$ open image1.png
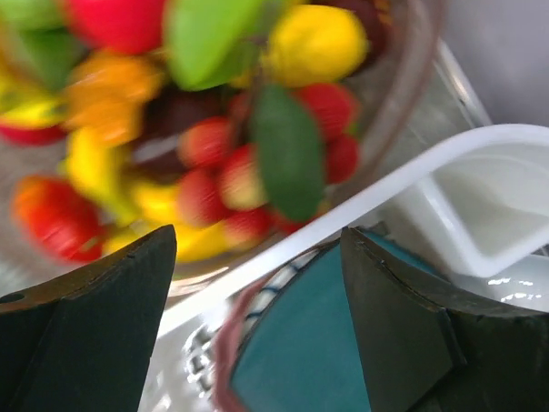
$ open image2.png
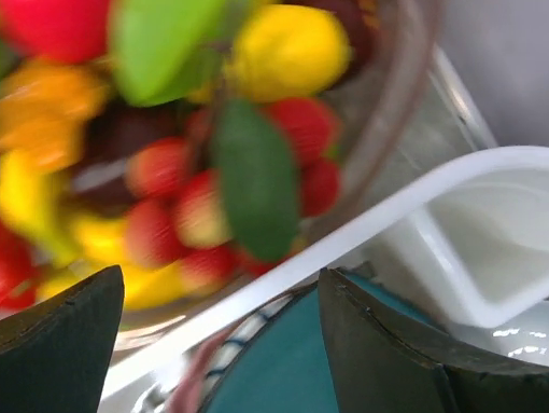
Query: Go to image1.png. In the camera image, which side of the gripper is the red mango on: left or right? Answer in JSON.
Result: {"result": "left"}
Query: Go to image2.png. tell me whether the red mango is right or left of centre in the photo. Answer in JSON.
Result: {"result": "left"}
